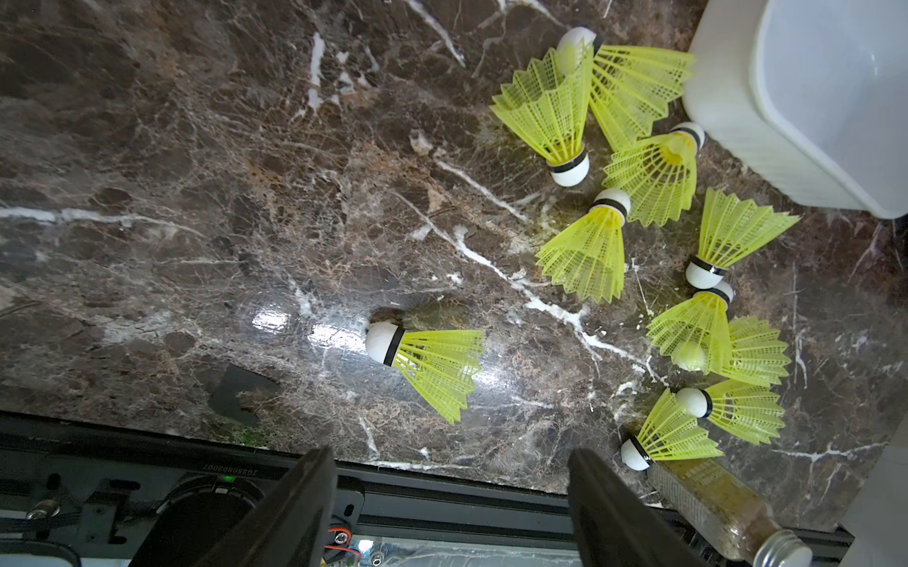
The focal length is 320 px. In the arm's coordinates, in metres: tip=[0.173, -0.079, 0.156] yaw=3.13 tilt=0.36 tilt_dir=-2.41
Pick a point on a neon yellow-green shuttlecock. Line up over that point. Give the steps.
Neon yellow-green shuttlecock: pixel (739, 406)
Spot straight below the gripper: (395, 309)
Offset right in the picture ≈ 0.325 m
Offset up in the picture ≈ -0.112 m
Picture right, in the arm's axes = (cos(yaw), sin(yaw)) = (cos(3.13), sin(3.13)) = (-1.000, 0.012)
Picture up, in the arm's axes = (-sin(yaw), cos(yaw)) = (-0.012, -1.000)
Move = offset right × picture right + offset up × picture up = 0.325 × (-1.000, 0.012) + (-0.112) × (-0.012, -1.000) = (-0.324, 0.116) m
Goal = tip + move = (0.173, -0.079) + (-0.324, 0.116) = (-0.151, 0.037) m
Distance to move = √((-0.324)² + 0.116²) = 0.344 m
Lined up before the move (within 0.02 m)? 0.344 ≥ 0.02, so no
